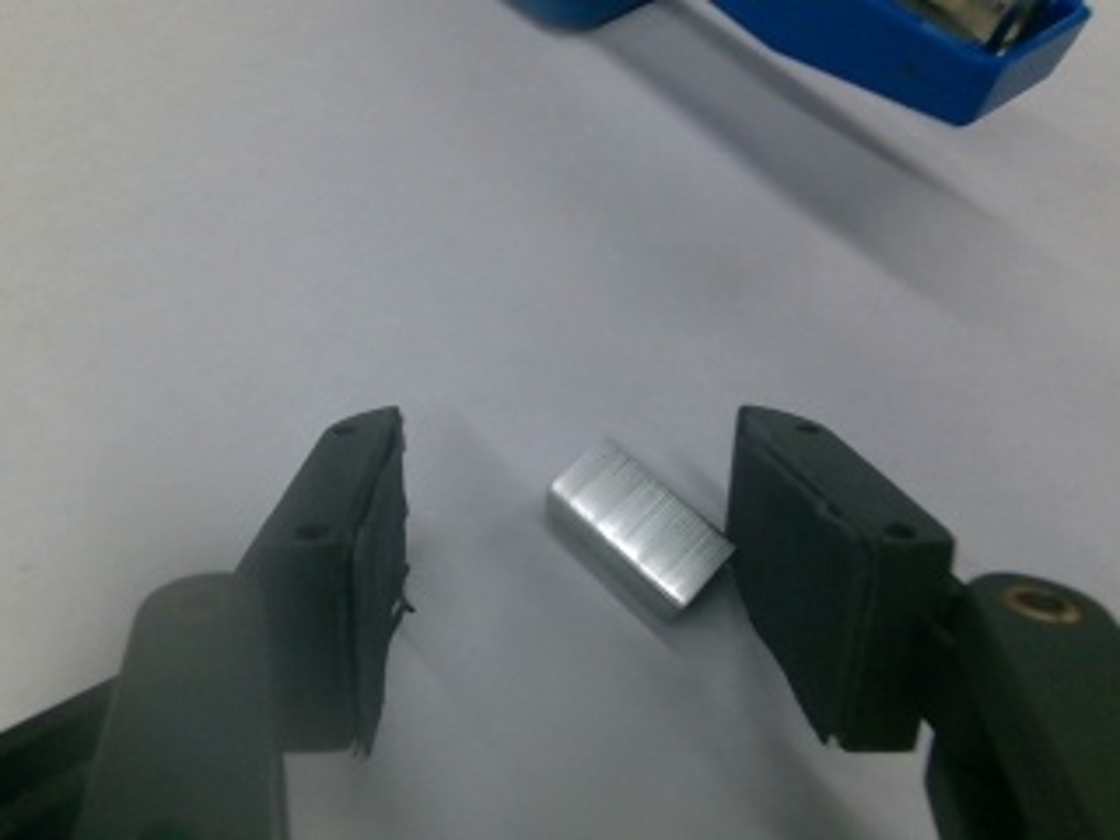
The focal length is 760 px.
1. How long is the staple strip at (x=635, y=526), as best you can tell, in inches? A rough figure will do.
1 inch.
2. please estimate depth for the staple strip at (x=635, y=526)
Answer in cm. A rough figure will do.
11 centimetres.
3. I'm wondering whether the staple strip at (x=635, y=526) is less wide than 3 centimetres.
Yes.
